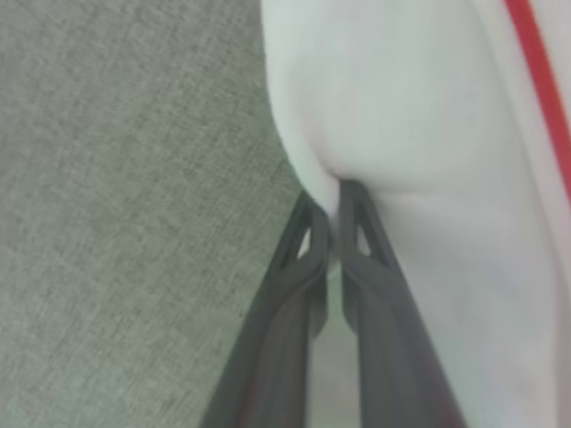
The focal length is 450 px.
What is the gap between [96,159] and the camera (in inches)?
3.98

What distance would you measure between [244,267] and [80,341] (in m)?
0.052

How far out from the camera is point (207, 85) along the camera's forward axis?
0.285 ft

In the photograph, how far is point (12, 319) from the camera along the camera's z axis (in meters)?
0.129

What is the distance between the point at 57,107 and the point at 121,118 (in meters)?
0.015

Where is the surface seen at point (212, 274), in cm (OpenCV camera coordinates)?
(-1.6, 1.3, 10.5)

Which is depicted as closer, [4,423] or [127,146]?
[127,146]

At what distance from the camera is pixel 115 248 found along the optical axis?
10.9 cm

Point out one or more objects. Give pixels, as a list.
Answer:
- white sleeve (396,78)

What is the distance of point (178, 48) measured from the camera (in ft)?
0.281

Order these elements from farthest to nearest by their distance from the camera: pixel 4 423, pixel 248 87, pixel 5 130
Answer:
pixel 4 423
pixel 5 130
pixel 248 87

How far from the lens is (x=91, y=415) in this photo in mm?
137

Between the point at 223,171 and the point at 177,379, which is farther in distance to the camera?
the point at 177,379

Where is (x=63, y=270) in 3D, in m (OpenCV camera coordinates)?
(-0.052, 0.013, 0.117)

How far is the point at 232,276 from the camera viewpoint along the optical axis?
103 millimetres

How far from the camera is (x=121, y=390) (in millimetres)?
129

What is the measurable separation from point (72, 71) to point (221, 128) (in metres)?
0.033
